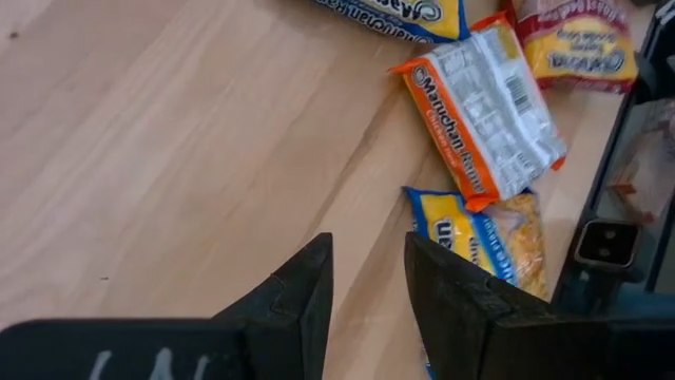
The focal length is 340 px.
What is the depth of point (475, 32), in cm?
25.8
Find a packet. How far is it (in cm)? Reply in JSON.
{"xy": [471, 86], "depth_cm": 24.3}
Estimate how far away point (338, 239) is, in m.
0.233
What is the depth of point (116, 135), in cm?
18.7
